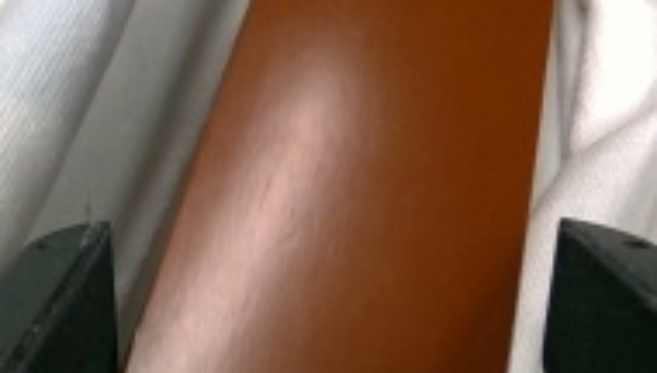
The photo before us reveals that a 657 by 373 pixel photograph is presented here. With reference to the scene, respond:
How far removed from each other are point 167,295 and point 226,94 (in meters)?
0.029

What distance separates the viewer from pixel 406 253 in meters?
0.095

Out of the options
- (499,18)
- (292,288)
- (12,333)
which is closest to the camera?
(12,333)

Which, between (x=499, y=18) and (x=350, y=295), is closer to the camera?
(x=350, y=295)

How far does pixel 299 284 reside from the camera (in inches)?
3.61

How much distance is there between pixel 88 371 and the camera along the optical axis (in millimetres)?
82

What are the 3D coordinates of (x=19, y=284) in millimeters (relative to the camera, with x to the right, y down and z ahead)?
(-33, 11, 77)

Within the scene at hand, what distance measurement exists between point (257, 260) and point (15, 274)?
0.029 meters

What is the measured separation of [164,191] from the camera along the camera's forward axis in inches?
5.82

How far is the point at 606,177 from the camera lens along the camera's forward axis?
0.159m

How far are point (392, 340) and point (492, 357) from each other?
1.2cm

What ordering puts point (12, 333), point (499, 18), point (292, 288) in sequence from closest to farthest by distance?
point (12, 333)
point (292, 288)
point (499, 18)

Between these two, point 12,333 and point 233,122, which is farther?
point 233,122

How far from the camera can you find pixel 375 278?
93 mm

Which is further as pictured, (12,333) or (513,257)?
(513,257)

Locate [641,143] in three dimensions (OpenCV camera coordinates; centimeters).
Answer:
(6.4, -0.9, 16.2)

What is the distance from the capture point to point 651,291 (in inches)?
3.22

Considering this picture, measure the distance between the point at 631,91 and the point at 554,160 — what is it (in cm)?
2.2

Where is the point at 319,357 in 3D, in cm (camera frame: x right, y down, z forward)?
(-0.1, 2.0, 8.9)

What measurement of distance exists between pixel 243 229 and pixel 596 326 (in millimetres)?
44

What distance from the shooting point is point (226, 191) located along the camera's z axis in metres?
0.095

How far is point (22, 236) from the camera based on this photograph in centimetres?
9.1
